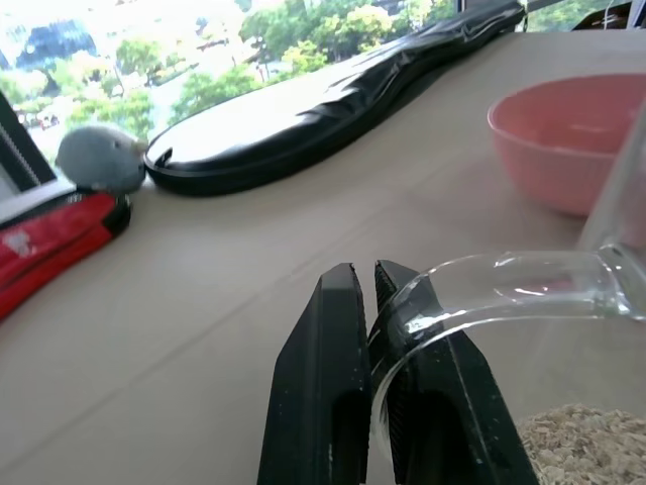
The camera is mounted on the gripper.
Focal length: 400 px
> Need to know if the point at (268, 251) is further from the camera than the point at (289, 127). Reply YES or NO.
NO
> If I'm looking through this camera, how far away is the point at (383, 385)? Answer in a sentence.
The z-distance from the camera to the point at (383, 385) is 0.070 m.
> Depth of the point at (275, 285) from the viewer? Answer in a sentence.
Along the camera's viewing axis, the point at (275, 285) is 0.255 m out.
